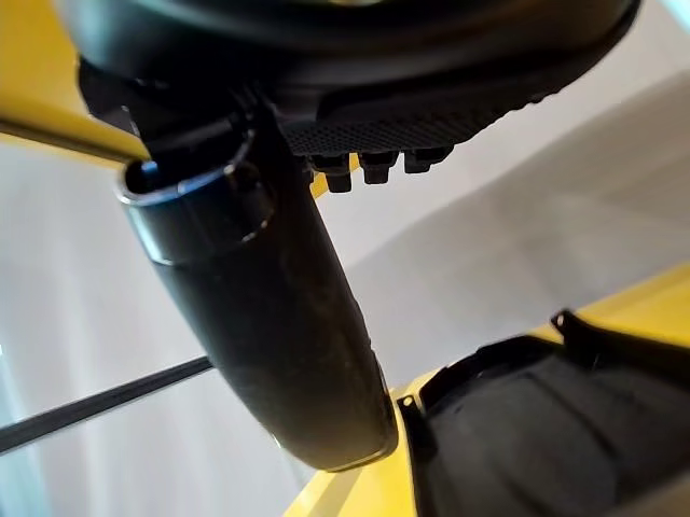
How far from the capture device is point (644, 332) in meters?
0.266

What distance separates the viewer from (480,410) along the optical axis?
0.248 metres

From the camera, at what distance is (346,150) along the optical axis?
0.242ft

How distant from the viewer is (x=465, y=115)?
60 mm

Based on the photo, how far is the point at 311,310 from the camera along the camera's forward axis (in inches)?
2.40

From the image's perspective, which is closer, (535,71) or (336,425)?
(535,71)

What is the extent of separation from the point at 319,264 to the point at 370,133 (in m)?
0.029

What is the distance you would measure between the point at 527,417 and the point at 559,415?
0.019 m

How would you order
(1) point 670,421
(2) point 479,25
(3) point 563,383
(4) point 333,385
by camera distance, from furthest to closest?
1. (3) point 563,383
2. (1) point 670,421
3. (4) point 333,385
4. (2) point 479,25

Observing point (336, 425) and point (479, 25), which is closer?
point (479, 25)

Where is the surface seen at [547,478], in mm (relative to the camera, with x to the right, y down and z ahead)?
(103, 107, 163)

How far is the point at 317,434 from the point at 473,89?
78 mm

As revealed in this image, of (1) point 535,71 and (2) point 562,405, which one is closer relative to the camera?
(1) point 535,71

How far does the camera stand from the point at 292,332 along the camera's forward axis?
0.203 ft

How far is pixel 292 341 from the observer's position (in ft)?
0.206

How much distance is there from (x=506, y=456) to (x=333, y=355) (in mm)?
183

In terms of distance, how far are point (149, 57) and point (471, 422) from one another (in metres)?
0.271

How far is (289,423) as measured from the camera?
75mm

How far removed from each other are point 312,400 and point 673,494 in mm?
156

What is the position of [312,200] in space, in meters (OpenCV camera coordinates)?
(-0.006, -0.012, 0.061)

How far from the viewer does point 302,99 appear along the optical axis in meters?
0.053

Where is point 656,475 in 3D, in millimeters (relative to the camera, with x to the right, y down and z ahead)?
(140, 94, 142)

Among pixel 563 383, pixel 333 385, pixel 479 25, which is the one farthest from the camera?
pixel 563 383
